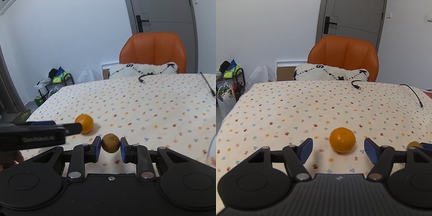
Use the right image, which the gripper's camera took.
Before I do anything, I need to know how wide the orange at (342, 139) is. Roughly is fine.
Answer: about 40mm
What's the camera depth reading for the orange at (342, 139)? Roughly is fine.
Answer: about 171mm
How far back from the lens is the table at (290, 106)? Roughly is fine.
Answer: about 266mm
